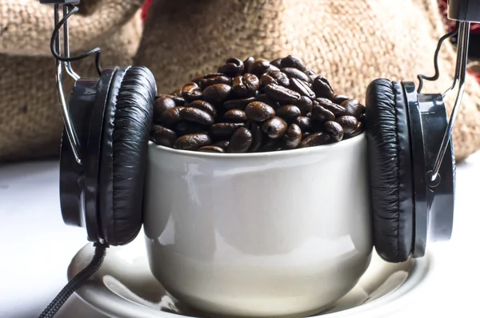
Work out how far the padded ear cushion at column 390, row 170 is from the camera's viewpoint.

Roughly 13.3 inches

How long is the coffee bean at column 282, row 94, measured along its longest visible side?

Roughly 0.5 inches

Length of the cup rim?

Roughly 3.0 inches

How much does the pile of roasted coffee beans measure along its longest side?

Roughly 2.9 inches

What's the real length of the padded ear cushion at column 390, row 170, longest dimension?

Roughly 2.5 inches

